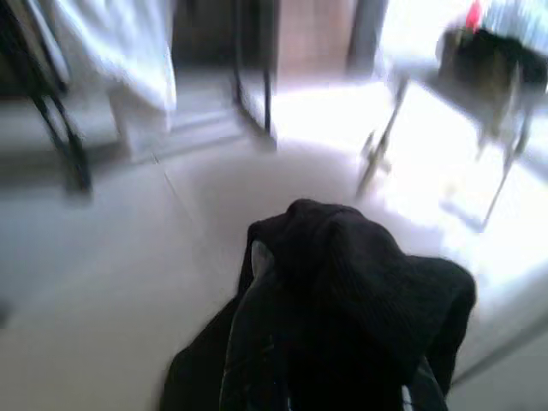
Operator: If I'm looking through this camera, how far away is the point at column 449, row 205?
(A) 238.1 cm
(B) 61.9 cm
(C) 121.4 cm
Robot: (C)
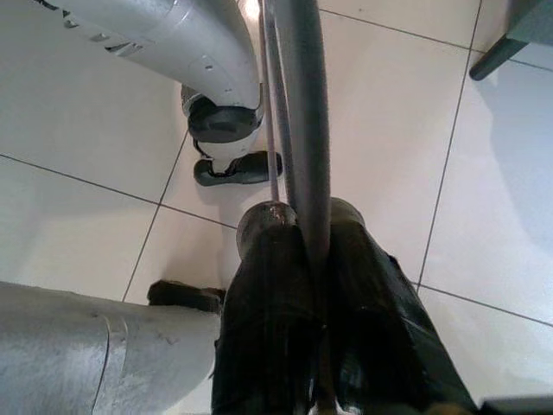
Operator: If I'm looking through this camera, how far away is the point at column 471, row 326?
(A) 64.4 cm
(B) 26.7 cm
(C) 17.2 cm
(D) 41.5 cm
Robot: (A)
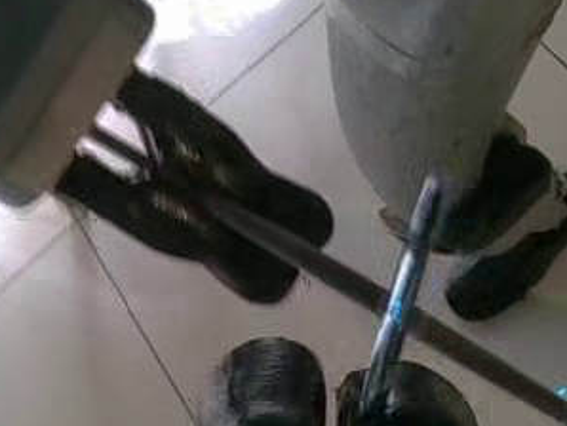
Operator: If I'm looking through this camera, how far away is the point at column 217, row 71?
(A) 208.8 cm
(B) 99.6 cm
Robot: (B)
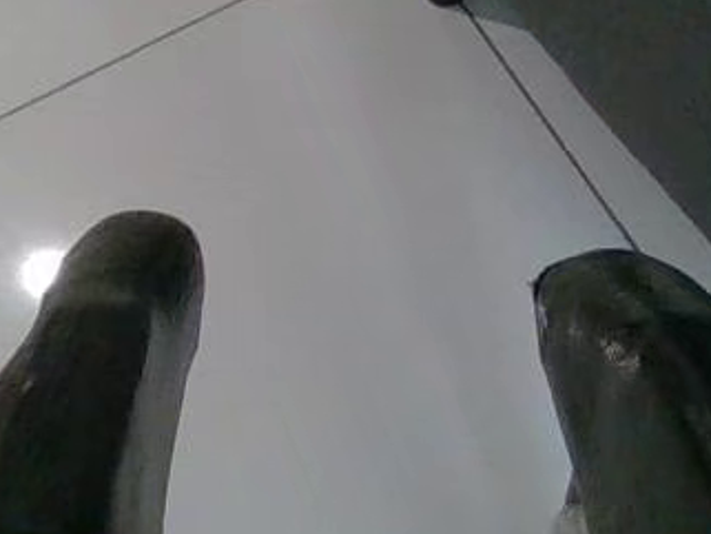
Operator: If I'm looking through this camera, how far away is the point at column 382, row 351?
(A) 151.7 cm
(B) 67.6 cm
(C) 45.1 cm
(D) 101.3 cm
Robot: (B)
